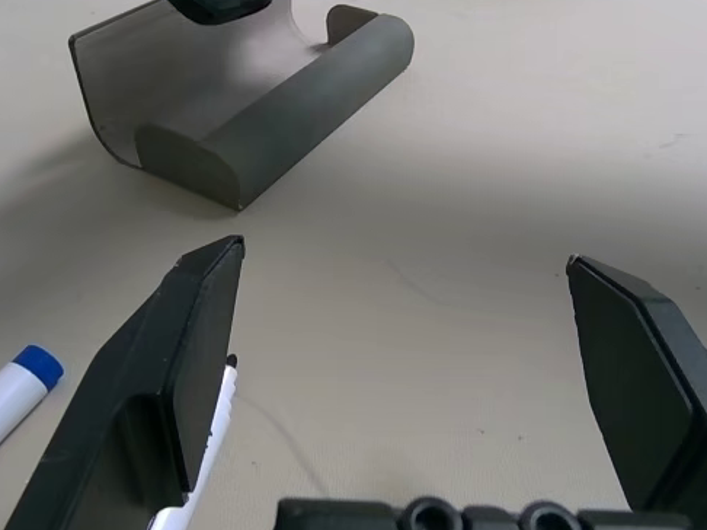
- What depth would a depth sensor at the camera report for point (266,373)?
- around 18.8 cm
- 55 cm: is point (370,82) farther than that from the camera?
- nope
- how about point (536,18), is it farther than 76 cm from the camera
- nope
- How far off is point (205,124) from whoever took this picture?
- around 28.7 cm
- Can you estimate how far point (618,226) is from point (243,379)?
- around 16.5 cm
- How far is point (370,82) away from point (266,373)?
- around 17.2 cm
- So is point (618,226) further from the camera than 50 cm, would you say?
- nope
